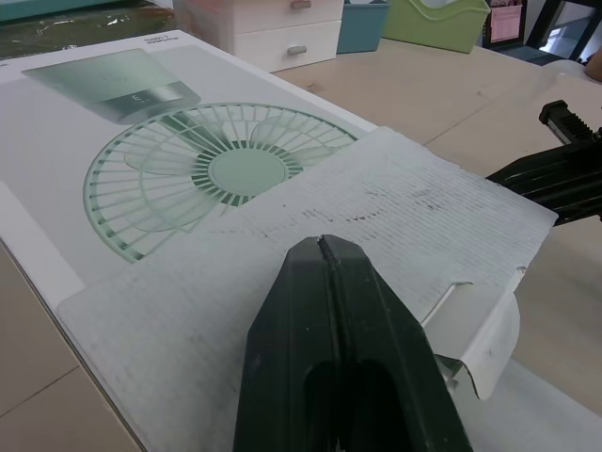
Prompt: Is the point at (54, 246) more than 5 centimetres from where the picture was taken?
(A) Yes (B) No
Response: (A) Yes

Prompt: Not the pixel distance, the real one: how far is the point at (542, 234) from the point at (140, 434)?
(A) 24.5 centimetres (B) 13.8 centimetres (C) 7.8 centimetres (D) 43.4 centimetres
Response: (B) 13.8 centimetres

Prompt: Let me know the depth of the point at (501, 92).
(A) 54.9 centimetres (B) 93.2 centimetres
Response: (A) 54.9 centimetres

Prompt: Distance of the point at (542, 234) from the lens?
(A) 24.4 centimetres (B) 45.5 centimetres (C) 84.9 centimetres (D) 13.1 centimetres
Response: (D) 13.1 centimetres

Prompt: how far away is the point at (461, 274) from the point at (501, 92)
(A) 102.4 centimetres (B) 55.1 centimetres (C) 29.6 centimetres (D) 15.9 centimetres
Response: (B) 55.1 centimetres

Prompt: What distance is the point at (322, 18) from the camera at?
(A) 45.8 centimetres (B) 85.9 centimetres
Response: (A) 45.8 centimetres

